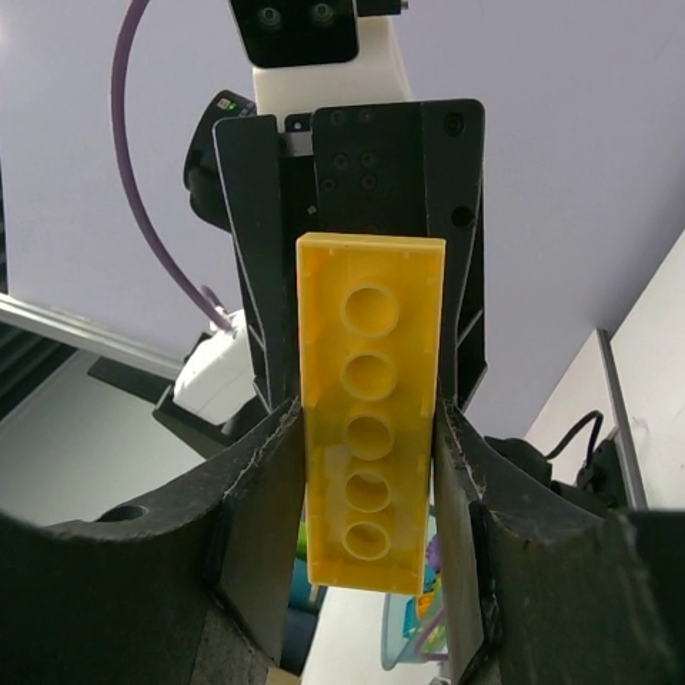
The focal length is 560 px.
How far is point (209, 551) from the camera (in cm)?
6.7
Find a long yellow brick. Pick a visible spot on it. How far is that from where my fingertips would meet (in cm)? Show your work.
Where the fingertips would meet: pixel (370, 409), depth ≈ 14.9 cm
Long yellow brick: pixel (368, 357), depth ≈ 12.8 cm
Ahead = object depth - fingertip depth = 12.8 - 14.9 = -2.1 cm
Right of the fingertips ≈ 0.0 cm
Down from the fingertips ≈ -1.4 cm
Distance = √(ahead² + right² + down²) = √((-2.1)² + 0.0² + (-1.4)²) = 2.5 cm
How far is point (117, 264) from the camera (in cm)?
84.6
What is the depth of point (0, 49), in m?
0.694
